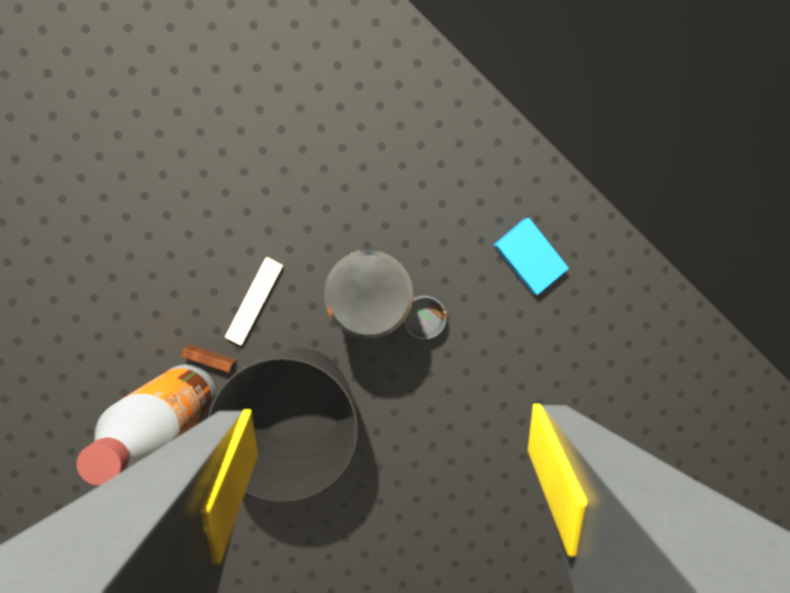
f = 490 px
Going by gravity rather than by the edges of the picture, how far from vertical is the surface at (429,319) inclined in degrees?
90 deg

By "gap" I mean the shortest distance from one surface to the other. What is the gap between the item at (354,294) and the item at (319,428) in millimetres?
37 mm

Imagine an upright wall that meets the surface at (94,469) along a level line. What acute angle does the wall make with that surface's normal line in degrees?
0 deg

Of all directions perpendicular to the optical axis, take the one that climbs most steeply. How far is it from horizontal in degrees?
7 deg

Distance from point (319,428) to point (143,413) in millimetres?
188 mm

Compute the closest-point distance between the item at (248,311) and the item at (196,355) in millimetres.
19 mm

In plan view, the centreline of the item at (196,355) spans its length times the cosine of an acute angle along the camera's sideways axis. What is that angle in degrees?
20 deg

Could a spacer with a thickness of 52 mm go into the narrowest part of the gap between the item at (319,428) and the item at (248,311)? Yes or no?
No

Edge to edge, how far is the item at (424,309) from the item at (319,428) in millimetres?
78 mm

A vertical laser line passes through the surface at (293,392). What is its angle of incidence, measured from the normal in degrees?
0 deg

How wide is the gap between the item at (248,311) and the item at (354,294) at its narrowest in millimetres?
53 mm

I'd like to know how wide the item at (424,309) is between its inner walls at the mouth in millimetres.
41 mm

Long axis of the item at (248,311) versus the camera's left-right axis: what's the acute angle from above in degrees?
62 deg

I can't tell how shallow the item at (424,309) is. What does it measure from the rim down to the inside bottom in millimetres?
21 mm

